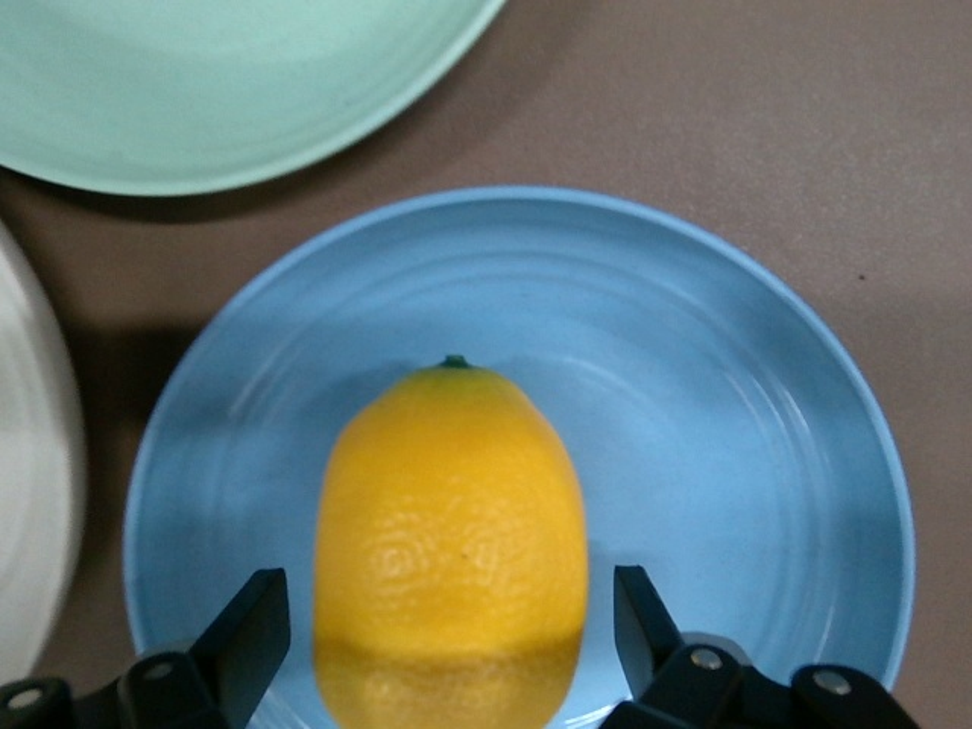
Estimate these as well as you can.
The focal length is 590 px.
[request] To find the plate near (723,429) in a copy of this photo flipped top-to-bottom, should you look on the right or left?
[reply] right
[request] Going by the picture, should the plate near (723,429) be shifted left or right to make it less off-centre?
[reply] left
